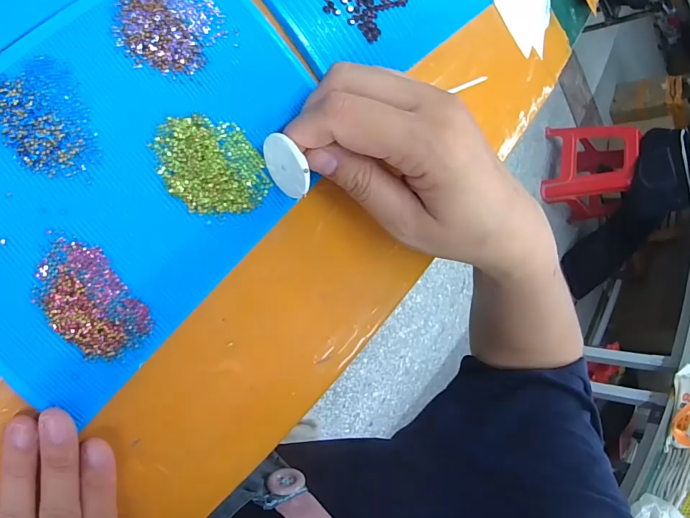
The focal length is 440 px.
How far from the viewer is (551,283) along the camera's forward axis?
0.830 feet

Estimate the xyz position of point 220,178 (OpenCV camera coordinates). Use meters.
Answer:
(-0.053, -0.034, 0.183)

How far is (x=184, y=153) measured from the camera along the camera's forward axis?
173 mm

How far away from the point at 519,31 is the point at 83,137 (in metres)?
0.358

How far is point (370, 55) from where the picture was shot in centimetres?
23.2

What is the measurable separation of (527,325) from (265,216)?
200 millimetres

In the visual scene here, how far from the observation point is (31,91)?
13.1 cm

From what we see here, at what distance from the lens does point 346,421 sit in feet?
3.981

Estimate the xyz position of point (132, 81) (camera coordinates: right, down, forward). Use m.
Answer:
(-0.087, -0.074, 0.157)

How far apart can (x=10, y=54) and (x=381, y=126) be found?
0.155m

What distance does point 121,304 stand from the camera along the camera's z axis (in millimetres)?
160

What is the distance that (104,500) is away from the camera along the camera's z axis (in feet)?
0.483

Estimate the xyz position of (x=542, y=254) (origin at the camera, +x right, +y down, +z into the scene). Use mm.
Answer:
(111, -1, 230)

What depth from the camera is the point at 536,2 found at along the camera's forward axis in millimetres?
368

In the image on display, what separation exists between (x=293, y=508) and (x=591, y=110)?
106.18 inches

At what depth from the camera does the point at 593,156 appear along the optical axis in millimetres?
1878

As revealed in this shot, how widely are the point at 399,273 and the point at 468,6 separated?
0.210 metres

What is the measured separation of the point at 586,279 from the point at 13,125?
2259 mm
